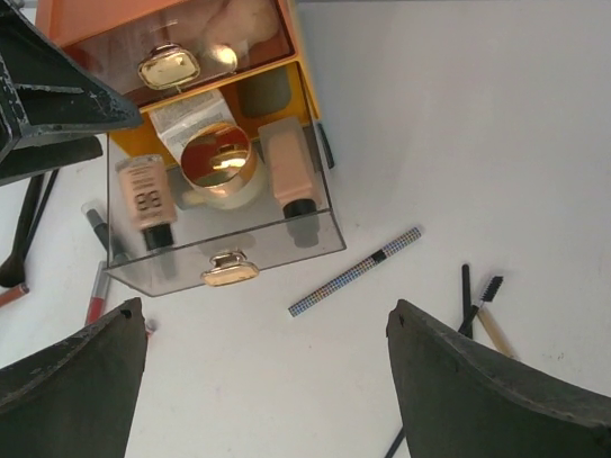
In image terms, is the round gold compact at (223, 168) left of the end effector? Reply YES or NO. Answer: YES
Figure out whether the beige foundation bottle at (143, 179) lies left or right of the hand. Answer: left
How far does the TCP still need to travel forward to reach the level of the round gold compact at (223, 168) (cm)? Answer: 19.1
